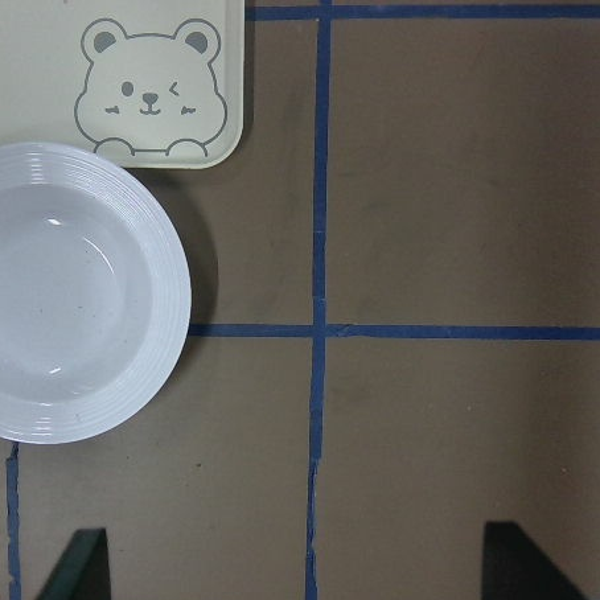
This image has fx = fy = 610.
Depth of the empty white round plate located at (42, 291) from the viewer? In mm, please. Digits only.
478
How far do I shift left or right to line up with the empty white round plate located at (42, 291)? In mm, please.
left: 172
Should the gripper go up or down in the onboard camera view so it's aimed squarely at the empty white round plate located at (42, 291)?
up
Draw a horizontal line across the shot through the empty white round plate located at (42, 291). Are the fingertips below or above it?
below
